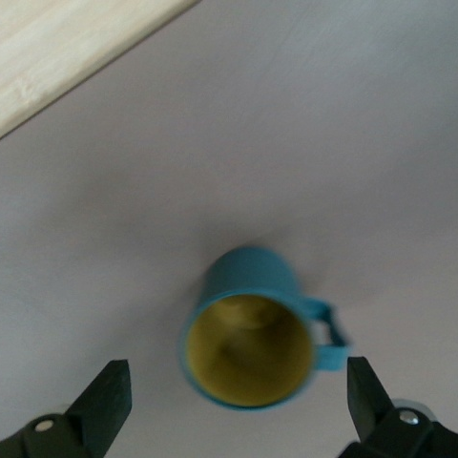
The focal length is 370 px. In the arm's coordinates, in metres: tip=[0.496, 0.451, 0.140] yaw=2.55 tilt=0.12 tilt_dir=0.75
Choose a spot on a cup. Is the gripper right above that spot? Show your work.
Cup: at (253, 334)
Spot straight below the gripper: (253, 267)
Offset right in the image ≈ 0.000 m
Offset up in the image ≈ -0.053 m
Image right, in the arm's axes = (cos(yaw), sin(yaw)) = (cos(2.55), sin(2.55)) = (-0.830, 0.558)
Image up, in the arm's axes = (-sin(yaw), cos(yaw)) = (-0.558, -0.830)
Move = offset right × image right + offset up × image up = 0.000 × (-0.830, 0.558) + (-0.053) × (-0.558, -0.830) = (0.030, 0.044) m
Target = tip + move = (0.496, 0.451) + (0.030, 0.044) = (0.526, 0.495) m
Distance to move = √(0.030² + 0.044²) = 0.053 m
Lined up (within 0.02 m)? 0.053 ≥ 0.02, so no
